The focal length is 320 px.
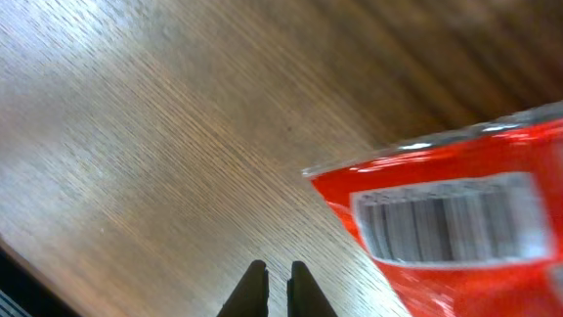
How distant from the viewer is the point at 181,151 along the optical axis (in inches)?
6.08

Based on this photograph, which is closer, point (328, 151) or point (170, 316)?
point (328, 151)

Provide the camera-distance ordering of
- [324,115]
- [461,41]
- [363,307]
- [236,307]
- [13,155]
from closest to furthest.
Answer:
1. [236,307]
2. [461,41]
3. [324,115]
4. [363,307]
5. [13,155]

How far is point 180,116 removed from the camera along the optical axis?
0.479ft

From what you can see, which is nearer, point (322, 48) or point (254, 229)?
point (322, 48)

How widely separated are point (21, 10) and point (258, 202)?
150 millimetres

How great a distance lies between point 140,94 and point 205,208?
0.212 ft

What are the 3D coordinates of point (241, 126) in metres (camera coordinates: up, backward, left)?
(0.014, -0.137, 0.017)

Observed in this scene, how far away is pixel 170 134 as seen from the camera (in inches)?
6.00

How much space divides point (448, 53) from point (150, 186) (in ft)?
0.498

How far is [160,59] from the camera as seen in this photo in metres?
0.137

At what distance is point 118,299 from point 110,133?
0.142 metres

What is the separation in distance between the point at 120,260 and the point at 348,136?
180mm

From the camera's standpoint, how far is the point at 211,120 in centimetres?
14.1

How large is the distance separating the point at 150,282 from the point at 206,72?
0.154 m

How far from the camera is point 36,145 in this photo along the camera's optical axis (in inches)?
7.60

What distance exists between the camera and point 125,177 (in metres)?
0.176

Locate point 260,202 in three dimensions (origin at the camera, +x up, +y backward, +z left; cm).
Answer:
(-2.1, -15.0, 1.0)

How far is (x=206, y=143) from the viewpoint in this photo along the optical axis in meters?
0.147

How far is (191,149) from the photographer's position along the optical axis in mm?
152

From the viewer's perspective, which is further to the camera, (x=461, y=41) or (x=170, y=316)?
(x=170, y=316)

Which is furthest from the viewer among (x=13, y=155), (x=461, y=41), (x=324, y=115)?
(x=13, y=155)

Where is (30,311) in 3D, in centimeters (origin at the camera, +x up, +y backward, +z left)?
(-13.2, -26.8, 21.7)
